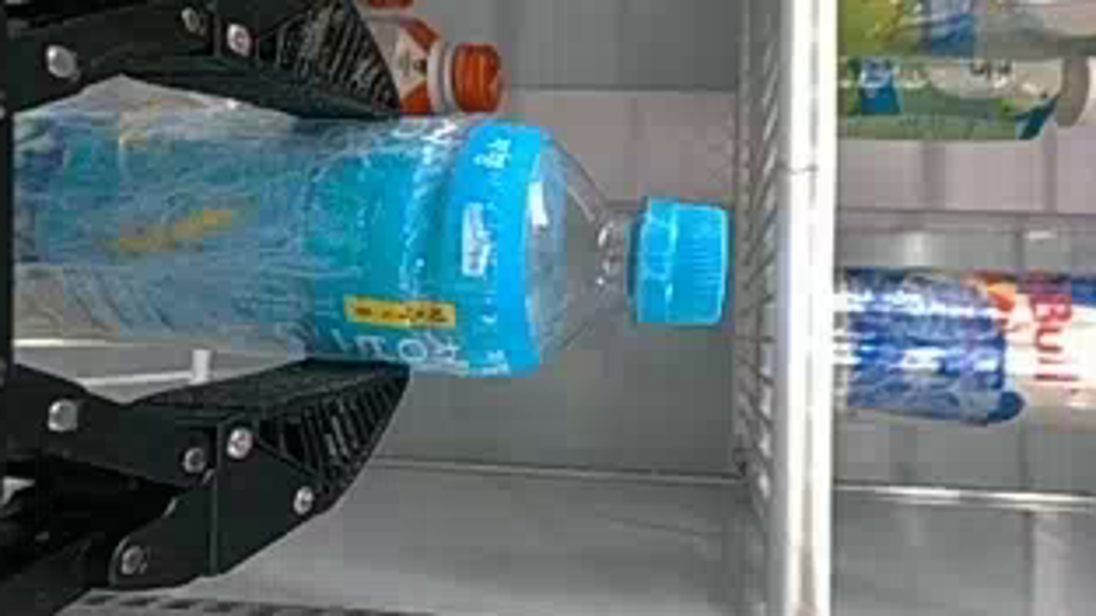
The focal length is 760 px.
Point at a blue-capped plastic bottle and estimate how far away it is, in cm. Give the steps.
Position in the image: (411, 243)
Edge pixels: (365, 359), (374, 128)
Span in pixels = sqrt((374 - 365)**2 + (359 - 128)**2) = 231 px
Physical span ~ 5.6 cm
Depth = focal length * physical span / span in pixels = 760 * 5.6 / 231 = 18.4 cm
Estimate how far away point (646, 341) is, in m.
0.548
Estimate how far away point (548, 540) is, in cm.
35.3
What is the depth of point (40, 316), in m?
0.194
